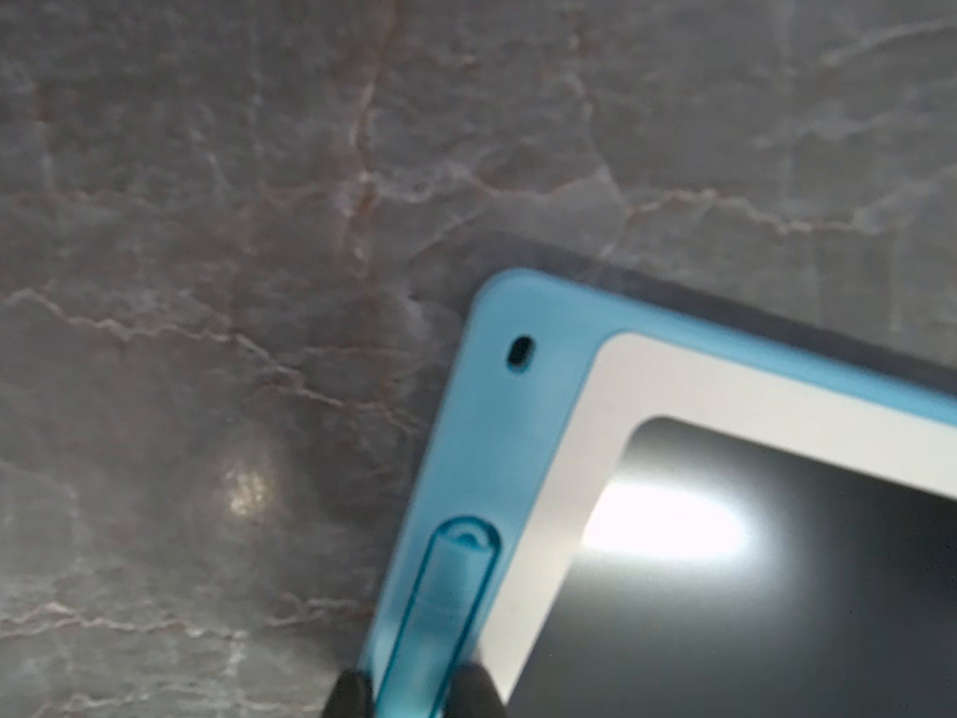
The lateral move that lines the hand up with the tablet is 6.6 cm to the right.
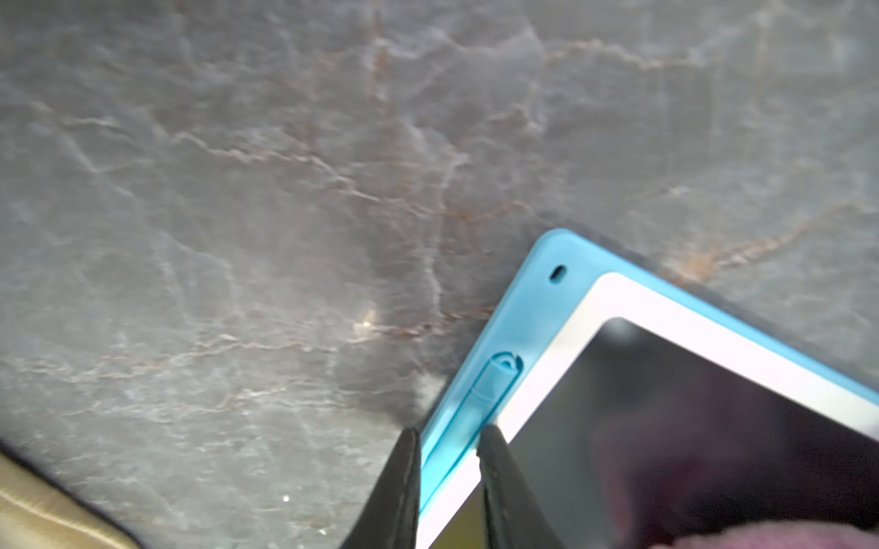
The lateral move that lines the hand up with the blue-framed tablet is 3.4 cm to the right.
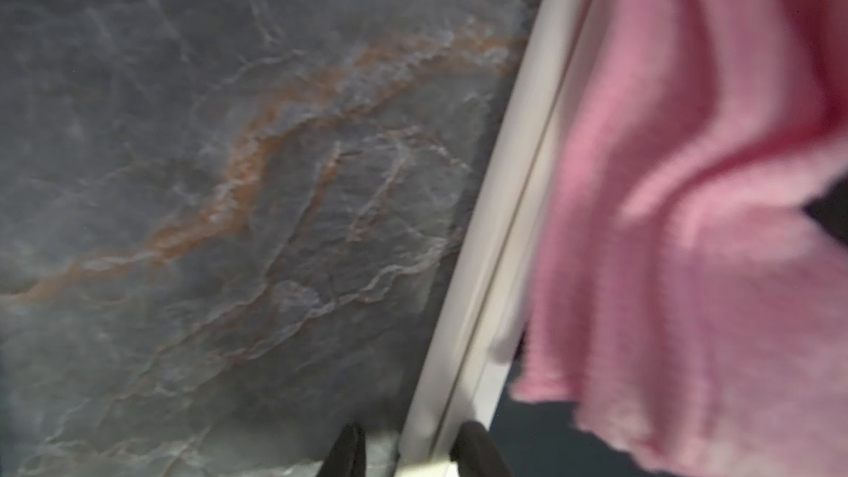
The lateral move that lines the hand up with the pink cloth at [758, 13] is 6.1 cm to the right.
